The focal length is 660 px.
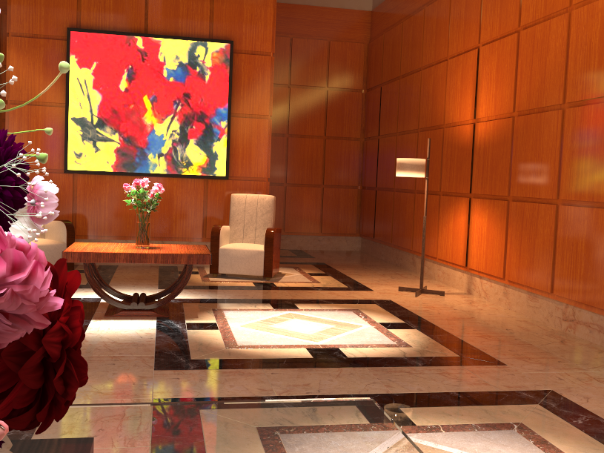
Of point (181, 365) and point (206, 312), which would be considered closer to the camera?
point (181, 365)

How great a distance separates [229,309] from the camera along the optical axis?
5794mm

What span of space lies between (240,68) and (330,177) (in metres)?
3.12

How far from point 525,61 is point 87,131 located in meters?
5.02

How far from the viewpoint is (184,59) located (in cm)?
807

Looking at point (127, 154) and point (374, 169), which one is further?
point (374, 169)

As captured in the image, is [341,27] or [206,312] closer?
[206,312]

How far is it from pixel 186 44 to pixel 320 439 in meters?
7.57

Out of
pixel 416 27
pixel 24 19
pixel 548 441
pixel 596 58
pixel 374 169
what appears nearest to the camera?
pixel 548 441

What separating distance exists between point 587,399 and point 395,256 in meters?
5.78

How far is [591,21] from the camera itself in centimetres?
518

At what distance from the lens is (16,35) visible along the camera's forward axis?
7.72 metres

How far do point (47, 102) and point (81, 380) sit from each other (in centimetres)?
817

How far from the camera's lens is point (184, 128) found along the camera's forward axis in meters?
8.13

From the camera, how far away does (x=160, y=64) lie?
315 inches

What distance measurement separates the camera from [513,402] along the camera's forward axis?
364cm

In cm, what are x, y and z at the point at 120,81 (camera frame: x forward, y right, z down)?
(793, -221, -176)

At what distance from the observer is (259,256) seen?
24.5ft

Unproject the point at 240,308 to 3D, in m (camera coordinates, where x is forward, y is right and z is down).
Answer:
(5.85, -0.55, 0.73)

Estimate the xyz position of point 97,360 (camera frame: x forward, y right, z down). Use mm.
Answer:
(4058, -1269, 832)

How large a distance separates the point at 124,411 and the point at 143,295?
462 cm

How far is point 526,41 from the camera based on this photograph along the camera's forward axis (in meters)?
6.10

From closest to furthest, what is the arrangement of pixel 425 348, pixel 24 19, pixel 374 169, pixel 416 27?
pixel 425 348
pixel 24 19
pixel 416 27
pixel 374 169
